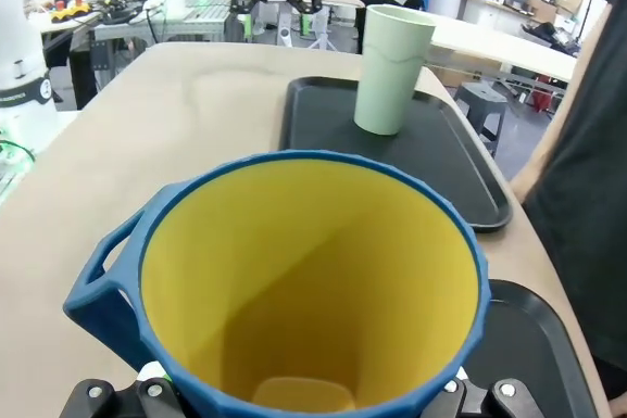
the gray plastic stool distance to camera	221.0 centimetres.
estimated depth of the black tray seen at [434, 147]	50.8 centimetres.
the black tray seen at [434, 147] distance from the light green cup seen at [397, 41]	15.7 centimetres.
